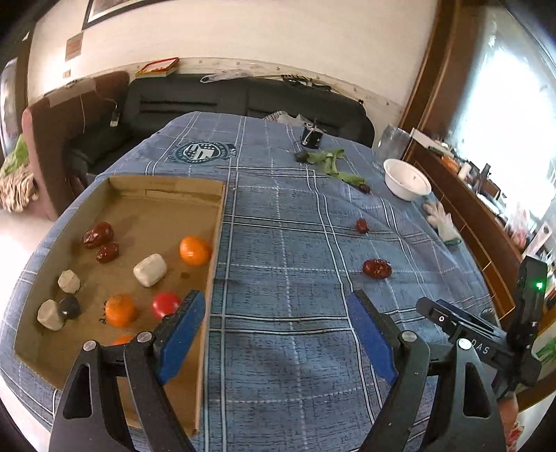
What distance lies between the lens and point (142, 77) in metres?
1.006

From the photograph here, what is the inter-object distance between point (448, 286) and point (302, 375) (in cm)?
31.9

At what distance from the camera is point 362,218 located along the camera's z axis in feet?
1.192

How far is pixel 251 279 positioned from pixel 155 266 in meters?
0.106

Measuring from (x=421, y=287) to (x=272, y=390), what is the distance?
273 mm

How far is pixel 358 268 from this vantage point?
28.2 cm

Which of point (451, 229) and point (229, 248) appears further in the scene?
point (451, 229)

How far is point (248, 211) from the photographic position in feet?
1.043

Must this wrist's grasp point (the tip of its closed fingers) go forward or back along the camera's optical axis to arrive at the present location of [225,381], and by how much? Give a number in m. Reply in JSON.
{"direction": "forward", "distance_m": 0.019}

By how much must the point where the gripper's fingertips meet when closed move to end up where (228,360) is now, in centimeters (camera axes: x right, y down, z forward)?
(-4.4, 7.9, 3.6)

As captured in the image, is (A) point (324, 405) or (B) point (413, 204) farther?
(B) point (413, 204)

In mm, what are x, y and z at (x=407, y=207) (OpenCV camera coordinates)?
(320, -66, 453)

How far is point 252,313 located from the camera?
0.678 ft

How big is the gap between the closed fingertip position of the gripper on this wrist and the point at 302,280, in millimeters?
125

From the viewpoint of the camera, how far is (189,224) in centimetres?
26.7

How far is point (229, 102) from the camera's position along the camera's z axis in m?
1.142

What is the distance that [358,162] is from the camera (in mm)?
572

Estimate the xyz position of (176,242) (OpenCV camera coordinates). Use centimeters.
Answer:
(-12.3, 1.0, 24.0)

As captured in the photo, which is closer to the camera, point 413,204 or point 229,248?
point 229,248

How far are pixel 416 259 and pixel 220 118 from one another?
65.9 centimetres

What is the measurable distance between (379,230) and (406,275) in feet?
0.321

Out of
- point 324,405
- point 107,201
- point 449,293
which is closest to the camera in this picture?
point 324,405

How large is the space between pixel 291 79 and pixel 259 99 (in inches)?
11.60

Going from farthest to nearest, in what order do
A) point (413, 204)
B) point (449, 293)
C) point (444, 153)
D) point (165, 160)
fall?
point (444, 153) > point (413, 204) > point (165, 160) > point (449, 293)

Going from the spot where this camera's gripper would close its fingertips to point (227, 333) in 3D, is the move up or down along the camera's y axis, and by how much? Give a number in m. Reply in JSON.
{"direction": "down", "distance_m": 0.060}

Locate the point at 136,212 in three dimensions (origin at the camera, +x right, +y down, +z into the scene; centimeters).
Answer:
(-20.1, -3.0, 25.7)

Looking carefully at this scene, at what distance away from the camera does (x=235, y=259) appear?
25.1 cm
